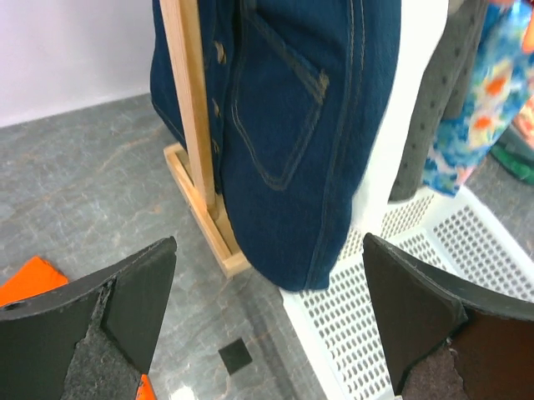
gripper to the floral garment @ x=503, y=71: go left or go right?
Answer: right
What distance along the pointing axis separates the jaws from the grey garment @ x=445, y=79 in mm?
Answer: ~161mm
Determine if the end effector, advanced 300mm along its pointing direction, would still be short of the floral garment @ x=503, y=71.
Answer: no
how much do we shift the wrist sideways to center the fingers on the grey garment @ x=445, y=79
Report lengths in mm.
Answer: right 142mm
